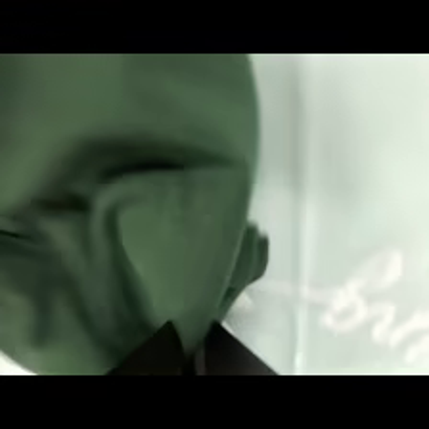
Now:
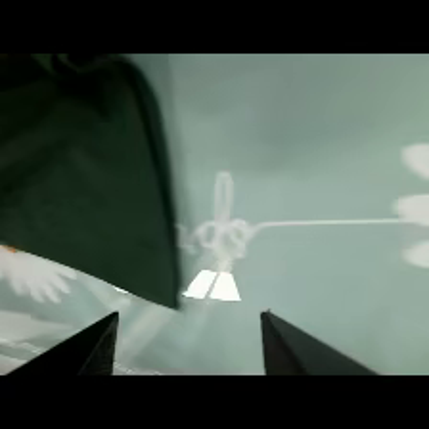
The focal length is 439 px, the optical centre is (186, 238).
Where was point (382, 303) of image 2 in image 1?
out of view
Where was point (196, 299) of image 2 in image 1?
out of view
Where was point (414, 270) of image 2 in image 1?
out of view
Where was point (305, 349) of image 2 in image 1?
on the gripper
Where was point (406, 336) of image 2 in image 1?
out of view
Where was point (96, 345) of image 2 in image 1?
on the gripper
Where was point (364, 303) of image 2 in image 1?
out of view
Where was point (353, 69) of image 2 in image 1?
out of view
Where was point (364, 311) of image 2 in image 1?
out of view
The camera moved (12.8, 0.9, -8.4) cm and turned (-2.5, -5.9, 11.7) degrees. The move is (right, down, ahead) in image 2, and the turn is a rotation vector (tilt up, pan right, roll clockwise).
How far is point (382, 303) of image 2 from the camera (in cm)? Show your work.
Match in image 1: out of view, so can't triangulate
Estimated depth: about 20.6 cm
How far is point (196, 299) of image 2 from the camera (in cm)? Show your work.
Match in image 1: out of view, so can't triangulate
Estimated depth: about 26.6 cm
